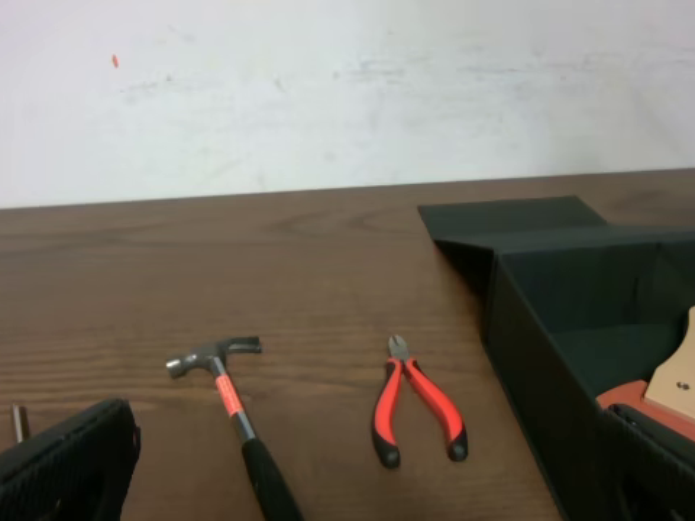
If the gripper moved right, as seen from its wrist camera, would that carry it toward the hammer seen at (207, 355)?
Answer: no
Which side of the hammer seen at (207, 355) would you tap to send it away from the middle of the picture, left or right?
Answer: right
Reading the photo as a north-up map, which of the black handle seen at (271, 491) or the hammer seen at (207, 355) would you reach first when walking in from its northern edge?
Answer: the hammer
